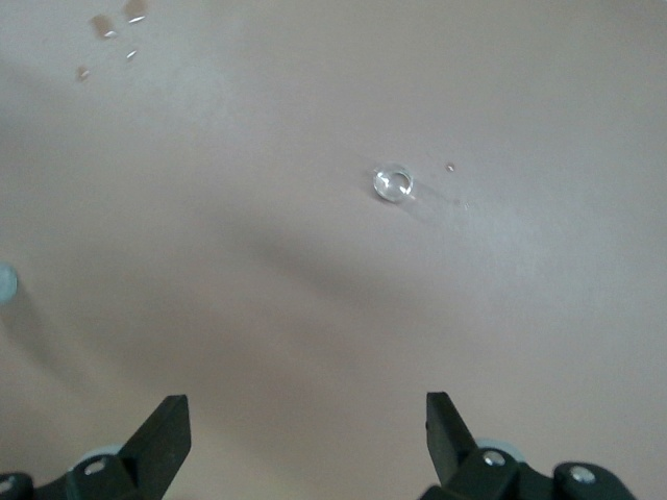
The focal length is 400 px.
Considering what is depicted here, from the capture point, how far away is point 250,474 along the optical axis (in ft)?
2.04

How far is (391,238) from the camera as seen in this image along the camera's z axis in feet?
1.85

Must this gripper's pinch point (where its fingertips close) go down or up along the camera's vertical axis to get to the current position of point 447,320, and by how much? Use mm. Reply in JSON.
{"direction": "down", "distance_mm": 34}

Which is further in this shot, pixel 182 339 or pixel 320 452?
pixel 182 339

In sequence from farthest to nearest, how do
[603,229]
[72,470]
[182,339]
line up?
1. [182,339]
2. [603,229]
3. [72,470]

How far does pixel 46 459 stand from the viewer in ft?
2.33

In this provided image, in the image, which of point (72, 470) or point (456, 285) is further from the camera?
point (456, 285)

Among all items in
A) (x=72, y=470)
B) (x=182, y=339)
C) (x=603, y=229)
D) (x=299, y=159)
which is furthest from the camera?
(x=182, y=339)

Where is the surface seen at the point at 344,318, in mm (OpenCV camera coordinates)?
(12, 96, 582)

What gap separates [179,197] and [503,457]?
622 millimetres

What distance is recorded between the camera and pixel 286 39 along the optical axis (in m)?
0.59

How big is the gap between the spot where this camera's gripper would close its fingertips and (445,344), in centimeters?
42.5

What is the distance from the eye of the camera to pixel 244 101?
605mm

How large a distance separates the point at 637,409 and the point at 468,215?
1.052ft

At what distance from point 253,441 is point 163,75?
591 mm

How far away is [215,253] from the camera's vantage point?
625 mm

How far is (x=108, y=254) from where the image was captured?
0.67 meters

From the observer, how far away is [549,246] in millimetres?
518

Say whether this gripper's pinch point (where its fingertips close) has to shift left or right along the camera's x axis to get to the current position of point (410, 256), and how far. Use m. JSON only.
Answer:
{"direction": "right", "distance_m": 0.113}

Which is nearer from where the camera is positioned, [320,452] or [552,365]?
[552,365]

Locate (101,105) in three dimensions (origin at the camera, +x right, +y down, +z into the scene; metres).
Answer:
(-0.388, -0.242, 0.661)

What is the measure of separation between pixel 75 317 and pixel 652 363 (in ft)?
2.83

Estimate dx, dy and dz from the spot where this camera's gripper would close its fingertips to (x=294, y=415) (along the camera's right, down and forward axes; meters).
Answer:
(-0.051, 0.186, 0.440)

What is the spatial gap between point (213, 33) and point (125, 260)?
38.7 cm

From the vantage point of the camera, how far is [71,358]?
0.69 meters

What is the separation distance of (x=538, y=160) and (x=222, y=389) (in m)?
0.56

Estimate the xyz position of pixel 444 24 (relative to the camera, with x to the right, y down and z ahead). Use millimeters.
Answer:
(146, -306, 538)
